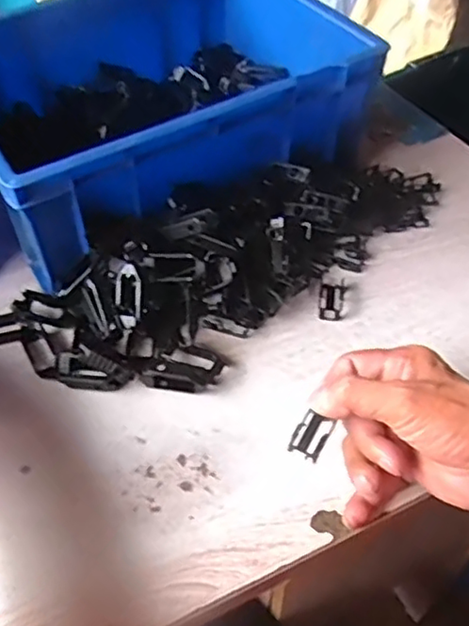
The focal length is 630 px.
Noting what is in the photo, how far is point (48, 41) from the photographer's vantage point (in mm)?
639

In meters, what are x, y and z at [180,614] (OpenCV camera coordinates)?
(-0.032, 0.180, 0.363)

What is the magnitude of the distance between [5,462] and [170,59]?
494 millimetres

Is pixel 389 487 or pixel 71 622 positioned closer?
pixel 71 622

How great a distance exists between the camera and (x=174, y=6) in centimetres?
68.7

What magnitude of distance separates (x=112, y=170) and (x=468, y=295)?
30.4 centimetres

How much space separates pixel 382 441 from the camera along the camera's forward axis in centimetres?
39.1

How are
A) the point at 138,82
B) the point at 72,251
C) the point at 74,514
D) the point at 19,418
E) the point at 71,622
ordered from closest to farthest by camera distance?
the point at 71,622, the point at 74,514, the point at 19,418, the point at 72,251, the point at 138,82

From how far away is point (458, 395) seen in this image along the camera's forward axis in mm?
356

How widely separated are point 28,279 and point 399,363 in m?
0.32

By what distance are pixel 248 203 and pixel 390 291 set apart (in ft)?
0.46

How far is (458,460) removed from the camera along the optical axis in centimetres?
35.3

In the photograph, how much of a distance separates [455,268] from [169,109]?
0.34 m

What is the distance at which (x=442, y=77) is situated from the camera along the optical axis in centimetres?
99.6

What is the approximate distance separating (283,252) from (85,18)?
0.33m

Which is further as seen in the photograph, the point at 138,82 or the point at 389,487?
the point at 138,82

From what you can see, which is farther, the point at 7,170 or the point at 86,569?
the point at 7,170

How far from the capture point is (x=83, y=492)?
0.41 metres

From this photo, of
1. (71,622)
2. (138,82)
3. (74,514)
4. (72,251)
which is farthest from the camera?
(138,82)

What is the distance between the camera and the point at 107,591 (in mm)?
372

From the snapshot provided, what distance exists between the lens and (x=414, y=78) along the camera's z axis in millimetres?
1013

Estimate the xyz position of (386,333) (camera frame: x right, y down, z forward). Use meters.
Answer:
(0.119, 0.017, 0.506)

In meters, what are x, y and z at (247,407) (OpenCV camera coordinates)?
(0.009, 0.069, 0.458)
